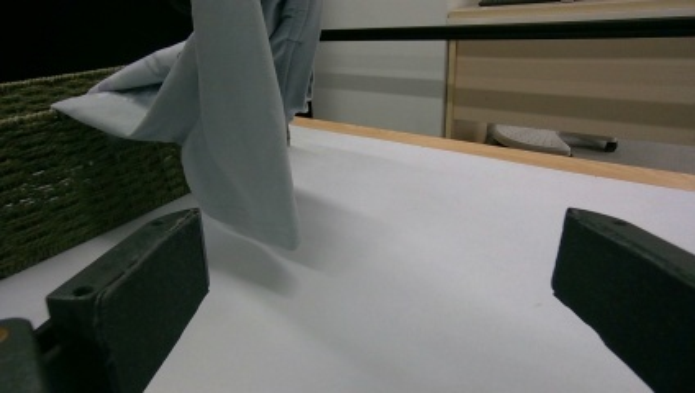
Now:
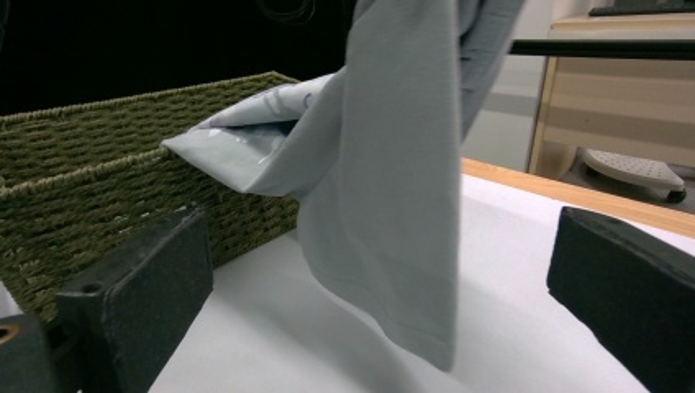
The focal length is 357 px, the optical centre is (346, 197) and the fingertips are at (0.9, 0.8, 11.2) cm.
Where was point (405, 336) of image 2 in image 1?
[263, 232]
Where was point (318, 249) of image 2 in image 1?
[202, 184]
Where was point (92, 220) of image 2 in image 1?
out of view
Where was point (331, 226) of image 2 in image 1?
[208, 160]
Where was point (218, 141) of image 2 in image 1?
[106, 101]
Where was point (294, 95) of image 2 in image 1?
[168, 55]
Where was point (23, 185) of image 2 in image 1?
out of view
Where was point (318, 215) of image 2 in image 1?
[197, 154]
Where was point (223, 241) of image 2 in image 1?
[126, 199]
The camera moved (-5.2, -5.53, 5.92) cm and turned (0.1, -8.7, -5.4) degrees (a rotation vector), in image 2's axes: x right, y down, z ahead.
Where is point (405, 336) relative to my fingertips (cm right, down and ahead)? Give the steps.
In image 1: (263, 232)
Lens distortion: small
With the camera's turn undone = (263, 232) rotated by (-0.1, 8.7, 5.4) degrees = (316, 227)
Shift in y = 227 − 336 = -109 px
Pixels from centre = 227 − 197 = 30 px
Depth = (focal length × move down − pixels from centre × move ahead) ÷ shift = (357 × (-5.53) − 30 × 5.92) ÷ (-109) = (-1974.21 − 177.6) ÷ (-109) = -2151.81 ÷ (-109) = 19.7 cm
Right of the camera = (x − centre x) × depth ÷ focal length = (405 − 346) × 19.7 ÷ 357 = 3.3 cm
Down from the camera = (y − centre y) × depth ÷ focal length = (336 − 197) × 19.7 ÷ 357 = 7.7 cm
Offset = (right, down, depth) − fingertips = (3.3, 7.7, 19.7) − (0.9, 0.8, 11.2) = (2.4, 6.9, 8.5) cm
Would the fingertips close on that exact spot? no
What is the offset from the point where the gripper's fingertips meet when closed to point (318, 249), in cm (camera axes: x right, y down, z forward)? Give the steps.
In image 1: (202, 184)
Lens distortion: small
With the camera's turn undone = (202, 184) rotated by (-0.1, 8.7, 5.4) degrees = (263, 175)
Shift in y = 175 − 249 = -74 px
Pixels from centre = 175 − 197 = -22 px
Depth = (focal length × move down − pixels from centre × move ahead) ÷ shift = (357 × (-5.53) − (-22) × 5.92) ÷ (-74) = (-1974.21 − (-130.24)) ÷ (-74) = -1843.97 ÷ (-74) = 24.9 cm
Right of the camera = (x − centre x) × depth ÷ focal length = (318 − 346) × 24.9 ÷ 357 = -2.0 cm
Down from the camera = (y − centre y) × depth ÷ focal length = (249 − 197) × 24.9 ÷ 357 = 3.6 cm
Offset = (right, down, depth) − fingertips = (-2.0, 3.6, 24.9) − (0.9, 0.8, 11.2) = (-2.9, 2.8, 13.7) cm
Would the fingertips close on that exact spot? no
